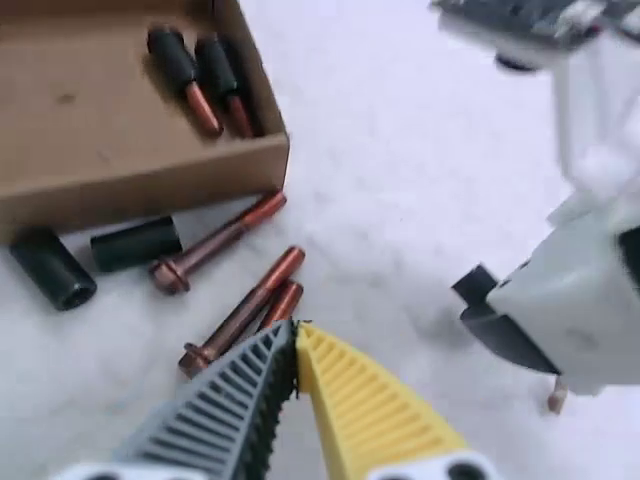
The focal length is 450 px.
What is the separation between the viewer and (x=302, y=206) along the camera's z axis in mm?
262

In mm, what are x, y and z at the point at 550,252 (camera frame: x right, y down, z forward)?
(89, 4, 174)

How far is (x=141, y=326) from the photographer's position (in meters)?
0.20

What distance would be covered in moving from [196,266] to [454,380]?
0.512 feet

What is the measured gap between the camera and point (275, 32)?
0.32m

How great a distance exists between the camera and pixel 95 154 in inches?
8.63

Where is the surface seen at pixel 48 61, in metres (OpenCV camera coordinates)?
(-0.139, -0.092, 0.231)

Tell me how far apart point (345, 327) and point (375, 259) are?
5.0cm

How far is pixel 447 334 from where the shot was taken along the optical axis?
0.27 meters

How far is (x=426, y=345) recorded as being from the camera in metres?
0.26

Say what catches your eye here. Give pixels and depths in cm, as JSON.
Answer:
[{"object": "cardboard box", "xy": [140, 180], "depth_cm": 19.2}]

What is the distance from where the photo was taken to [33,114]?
0.21m

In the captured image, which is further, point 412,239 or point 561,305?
point 412,239

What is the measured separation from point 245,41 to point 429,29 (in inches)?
9.52

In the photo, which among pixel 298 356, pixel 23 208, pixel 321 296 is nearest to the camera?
pixel 298 356

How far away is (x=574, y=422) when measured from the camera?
10.85 inches

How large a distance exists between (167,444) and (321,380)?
0.119 feet

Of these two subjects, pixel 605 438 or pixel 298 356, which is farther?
pixel 605 438
